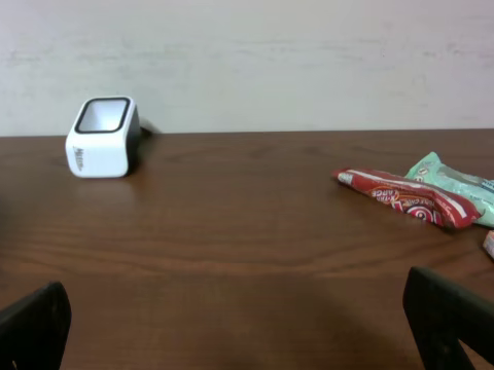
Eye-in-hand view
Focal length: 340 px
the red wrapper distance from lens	371 millimeters
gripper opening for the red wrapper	38 millimeters
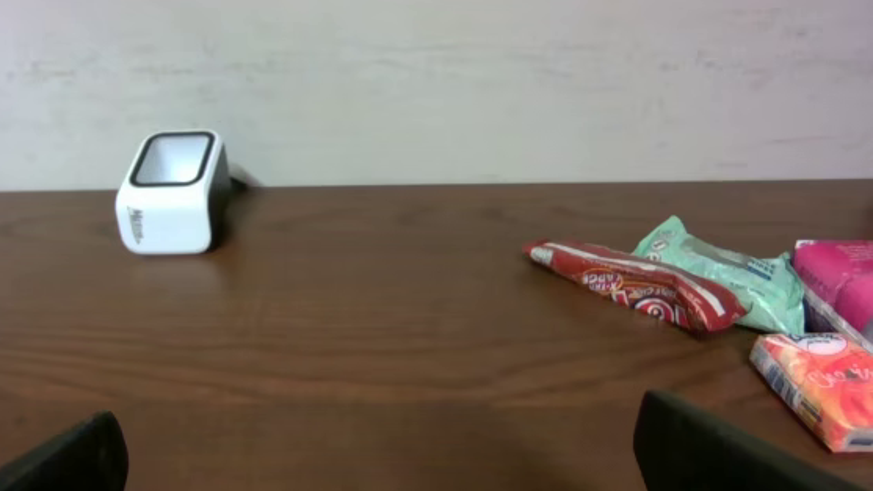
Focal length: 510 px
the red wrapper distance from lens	373 millimeters
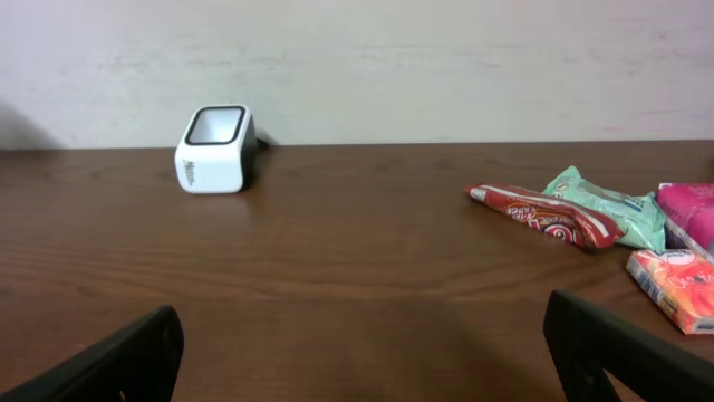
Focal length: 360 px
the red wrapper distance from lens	373 millimeters
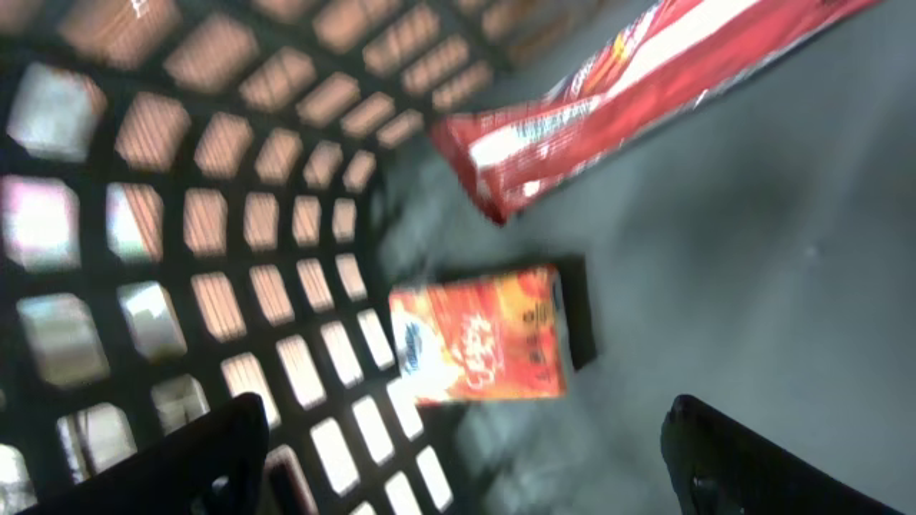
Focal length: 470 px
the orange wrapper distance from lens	188 millimeters
